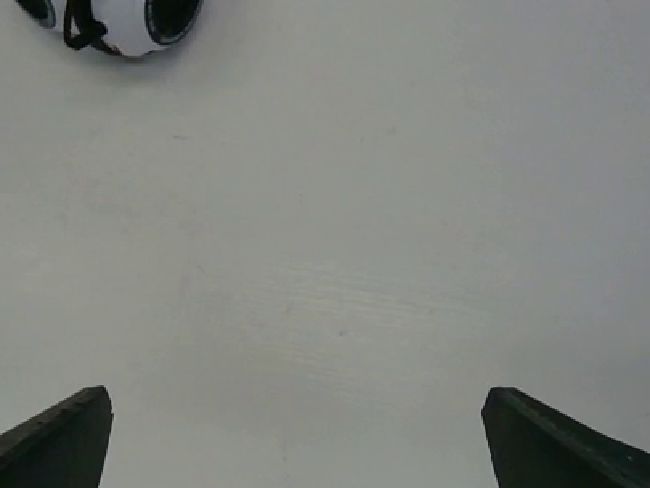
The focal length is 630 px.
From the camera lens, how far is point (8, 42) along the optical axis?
0.47 m

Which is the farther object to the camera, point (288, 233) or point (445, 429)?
point (288, 233)

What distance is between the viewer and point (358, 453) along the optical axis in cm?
39.4

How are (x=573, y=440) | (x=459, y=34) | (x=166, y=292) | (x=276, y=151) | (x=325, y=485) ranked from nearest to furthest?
(x=573, y=440)
(x=325, y=485)
(x=166, y=292)
(x=276, y=151)
(x=459, y=34)

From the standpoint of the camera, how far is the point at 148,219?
43.4cm

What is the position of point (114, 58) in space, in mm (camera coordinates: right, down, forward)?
(-154, -135, 468)

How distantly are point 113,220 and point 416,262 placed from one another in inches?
8.26

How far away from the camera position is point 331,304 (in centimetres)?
42.1

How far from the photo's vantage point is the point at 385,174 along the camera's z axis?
450 millimetres

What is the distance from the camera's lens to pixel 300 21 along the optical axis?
48.3 centimetres

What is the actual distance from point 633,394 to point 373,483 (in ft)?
0.60

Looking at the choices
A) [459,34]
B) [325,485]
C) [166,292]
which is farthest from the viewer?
[459,34]

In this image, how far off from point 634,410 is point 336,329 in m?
0.20

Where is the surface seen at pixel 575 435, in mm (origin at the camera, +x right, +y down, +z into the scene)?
(43, 33, 106)

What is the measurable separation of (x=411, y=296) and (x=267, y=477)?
5.97 inches

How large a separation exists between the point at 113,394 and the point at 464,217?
0.867ft

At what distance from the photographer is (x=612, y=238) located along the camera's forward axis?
443 mm

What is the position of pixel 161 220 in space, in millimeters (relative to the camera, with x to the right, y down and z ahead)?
(-113, -16, 434)

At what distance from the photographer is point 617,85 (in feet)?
1.57

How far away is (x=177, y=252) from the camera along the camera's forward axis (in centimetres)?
42.7

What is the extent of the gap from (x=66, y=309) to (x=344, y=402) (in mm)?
195

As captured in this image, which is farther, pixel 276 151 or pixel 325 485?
pixel 276 151
